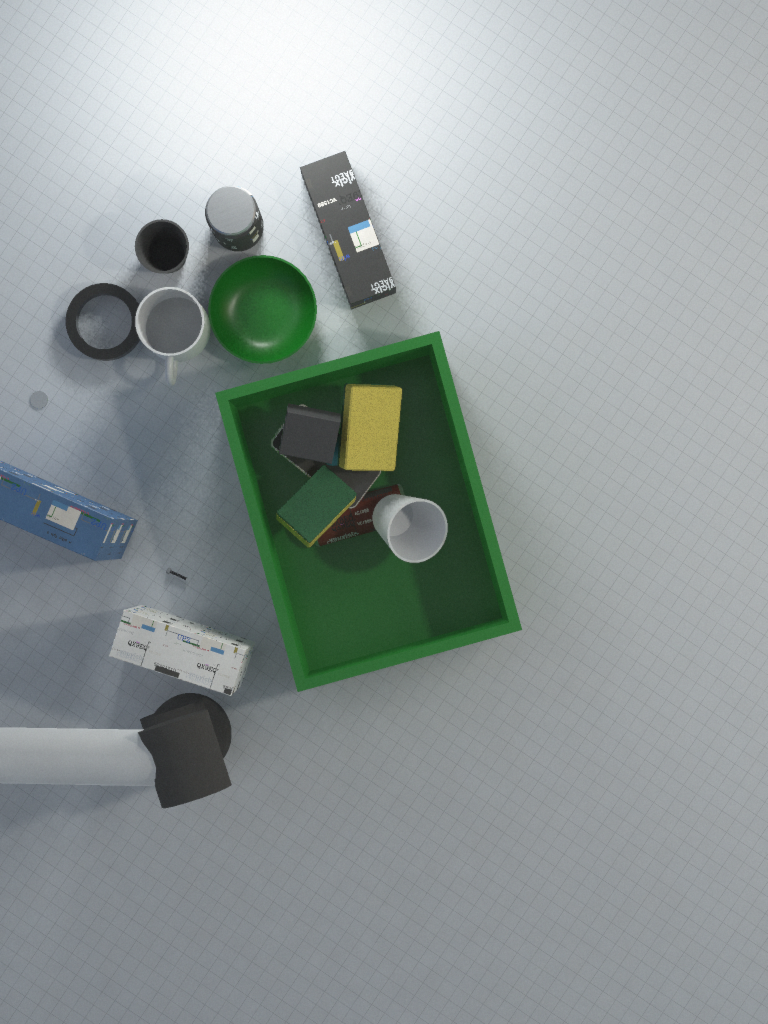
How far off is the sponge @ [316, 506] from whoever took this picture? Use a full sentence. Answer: Along the camera's viewing axis, the sponge @ [316, 506] is 286 cm out.
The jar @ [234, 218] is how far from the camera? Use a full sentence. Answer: From the look of it, the jar @ [234, 218] is 284 cm from the camera.
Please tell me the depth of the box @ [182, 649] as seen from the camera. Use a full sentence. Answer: The distance from the camera to the box @ [182, 649] comes out to 278 cm.
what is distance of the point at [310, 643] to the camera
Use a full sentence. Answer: Seen from the camera, the point at [310, 643] lies at a depth of 298 cm.
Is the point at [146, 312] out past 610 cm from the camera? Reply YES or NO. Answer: NO.
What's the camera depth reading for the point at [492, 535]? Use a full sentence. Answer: The point at [492, 535] appears at a camera distance of 282 cm.
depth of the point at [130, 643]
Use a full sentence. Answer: The distance from the camera to the point at [130, 643] is 278 cm.
